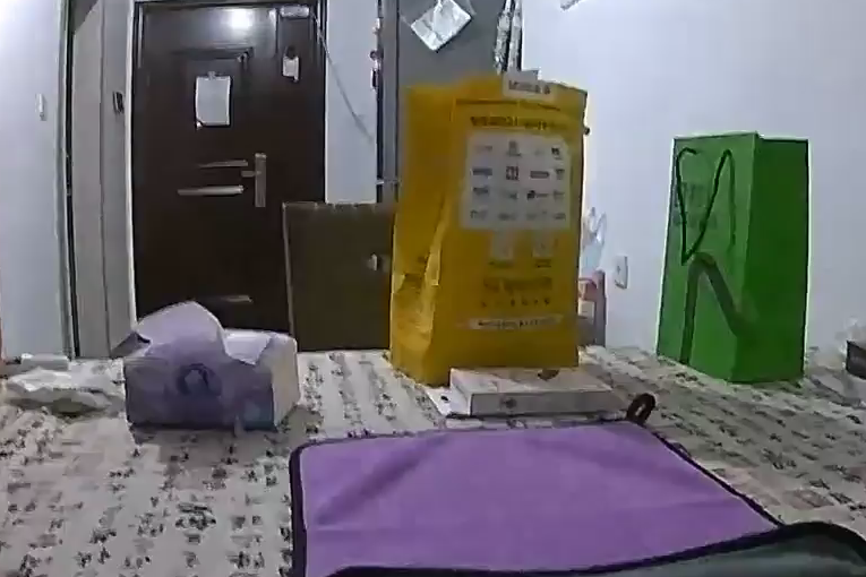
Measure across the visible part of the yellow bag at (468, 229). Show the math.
Real size ≈ 19.0 cm
Edges: (395, 227), (579, 232)
Size in pixels = sqrt((579 - 395)^2 + (232 - 227)^2) = 184 px
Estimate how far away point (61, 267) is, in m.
3.510
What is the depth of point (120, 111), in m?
4.448
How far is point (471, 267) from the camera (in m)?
0.806
